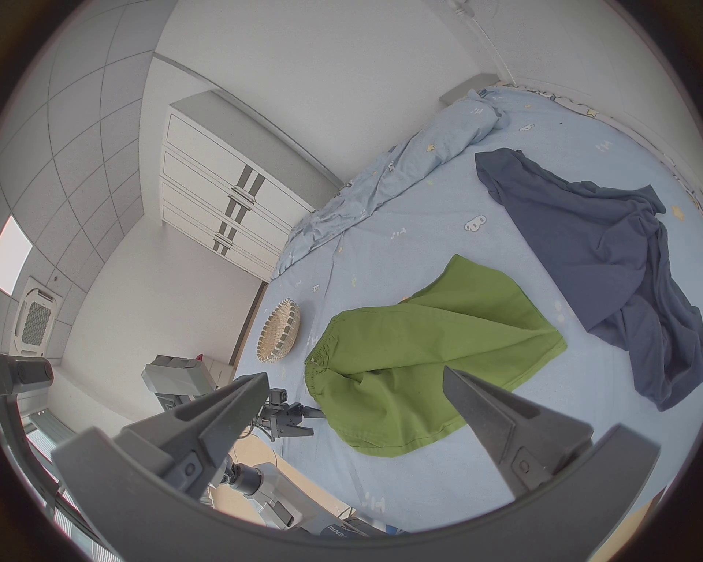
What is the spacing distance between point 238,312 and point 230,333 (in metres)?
0.404

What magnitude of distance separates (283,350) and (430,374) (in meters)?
0.482

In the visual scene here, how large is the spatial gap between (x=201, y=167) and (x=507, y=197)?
1.948 metres

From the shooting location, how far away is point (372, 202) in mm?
732

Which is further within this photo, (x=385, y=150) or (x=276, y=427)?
(x=385, y=150)

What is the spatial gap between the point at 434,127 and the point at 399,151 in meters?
0.177

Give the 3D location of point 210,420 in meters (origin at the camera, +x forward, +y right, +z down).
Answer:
(0.042, -0.043, 0.042)

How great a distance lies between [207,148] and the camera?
3.397ft

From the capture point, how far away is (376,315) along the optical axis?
387mm

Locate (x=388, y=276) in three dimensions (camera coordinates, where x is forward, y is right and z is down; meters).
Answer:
(0.490, 0.098, -0.012)

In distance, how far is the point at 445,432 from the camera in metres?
0.212

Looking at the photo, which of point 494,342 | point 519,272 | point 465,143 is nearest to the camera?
point 494,342

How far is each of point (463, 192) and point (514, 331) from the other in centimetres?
39.1

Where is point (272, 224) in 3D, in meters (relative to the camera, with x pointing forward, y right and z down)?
(1.644, -0.729, -0.526)

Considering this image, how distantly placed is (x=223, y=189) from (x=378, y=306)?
1.701m

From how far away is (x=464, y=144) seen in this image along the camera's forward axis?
484 millimetres

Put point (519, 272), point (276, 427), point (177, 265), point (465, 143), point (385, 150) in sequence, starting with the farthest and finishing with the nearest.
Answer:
point (177, 265) > point (385, 150) > point (465, 143) > point (276, 427) > point (519, 272)

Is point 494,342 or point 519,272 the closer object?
point 494,342

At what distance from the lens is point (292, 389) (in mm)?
537

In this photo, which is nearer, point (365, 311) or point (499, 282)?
point (499, 282)

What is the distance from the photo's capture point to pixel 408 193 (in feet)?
2.048

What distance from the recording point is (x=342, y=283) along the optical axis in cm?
63.9

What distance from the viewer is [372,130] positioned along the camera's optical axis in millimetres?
1293
